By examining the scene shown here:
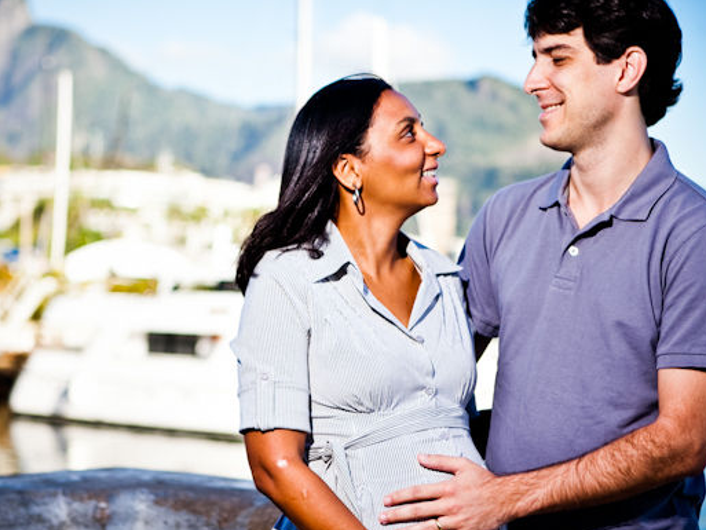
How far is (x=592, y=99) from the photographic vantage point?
7.55 feet

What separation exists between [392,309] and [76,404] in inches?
848

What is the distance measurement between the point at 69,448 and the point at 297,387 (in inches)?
798

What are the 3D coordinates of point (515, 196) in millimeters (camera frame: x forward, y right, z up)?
(2558, 444, 188)

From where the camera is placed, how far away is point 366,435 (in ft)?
6.88

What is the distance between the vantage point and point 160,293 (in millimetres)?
26008

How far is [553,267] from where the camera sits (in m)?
2.30

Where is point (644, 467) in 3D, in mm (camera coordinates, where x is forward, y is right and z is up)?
(1998, 622, -433)

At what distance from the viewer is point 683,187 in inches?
87.0

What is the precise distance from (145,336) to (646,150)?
2064cm

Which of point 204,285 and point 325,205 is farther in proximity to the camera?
point 204,285

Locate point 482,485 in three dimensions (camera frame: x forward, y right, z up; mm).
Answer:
(2045, 285, -486)

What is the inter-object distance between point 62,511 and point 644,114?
2.18 meters

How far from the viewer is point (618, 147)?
7.63ft

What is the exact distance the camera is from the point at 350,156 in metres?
2.34

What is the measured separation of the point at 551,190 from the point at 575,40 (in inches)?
15.1

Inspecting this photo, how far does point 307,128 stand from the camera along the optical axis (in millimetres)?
2324

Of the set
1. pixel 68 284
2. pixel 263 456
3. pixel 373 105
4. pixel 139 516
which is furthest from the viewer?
pixel 68 284

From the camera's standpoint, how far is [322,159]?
2306mm

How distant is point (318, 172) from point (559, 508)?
973 millimetres

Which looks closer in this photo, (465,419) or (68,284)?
(465,419)

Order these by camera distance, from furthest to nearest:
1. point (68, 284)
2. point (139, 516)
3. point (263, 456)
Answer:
point (68, 284)
point (139, 516)
point (263, 456)
